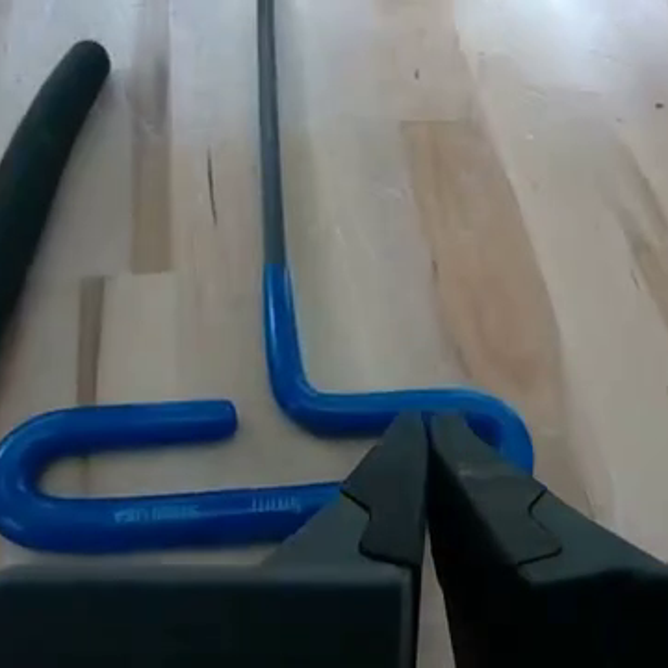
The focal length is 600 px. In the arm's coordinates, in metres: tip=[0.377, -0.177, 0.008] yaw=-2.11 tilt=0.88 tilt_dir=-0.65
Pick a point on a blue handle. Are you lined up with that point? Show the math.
Blue handle: at (490, 411)
Going straight down, the gripper lands at: (412, 472)
Offset right in the picture ≈ 0.016 m
Offset up in the picture ≈ 0.013 m
Picture right, in the arm's axes = (cos(yaw), sin(yaw)) = (cos(-2.11), sin(-2.11)) = (-0.513, -0.858)
Picture up, in the arm's axes = (-sin(yaw), cos(yaw)) = (0.858, -0.513)
Move = offset right × picture right + offset up × picture up = 0.016 × (-0.513, -0.858) + 0.013 × (0.858, -0.513) = (0.003, -0.020) m
Target = tip + move = (0.377, -0.177) + (0.003, -0.020) = (0.380, -0.197) m
Distance to move = √(0.003² + (-0.020)²) = 0.02022 m
Lined up (within 0.02 m)? 0.02022 ≥ 0.02, so no
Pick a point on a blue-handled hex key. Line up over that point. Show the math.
Blue-handled hex key: at (132, 524)
Going straight down, the gripper lands at: (412, 472)
Offset right in the picture ≈ -0.053 m
Offset up in the picture ≈ -0.013 m
Picture right, in the arm's axes = (cos(yaw), sin(yaw)) = (cos(-2.11), sin(-2.11)) = (-0.513, -0.858)
Picture up, in the arm's axes = (-sin(yaw), cos(yaw)) = (0.858, -0.513)
Move = offset right × picture right + offset up × picture up = -0.053 × (-0.513, -0.858) + (-0.013) × (0.858, -0.513) = (0.016, 0.052) m
Target = tip + move = (0.377, -0.177) + (0.016, 0.052) = (0.393, -0.125) m
Distance to move = √(0.016² + 0.052²) = 0.054 m
Already lined up (within 0.02 m)? 0.054 ≥ 0.02, so no
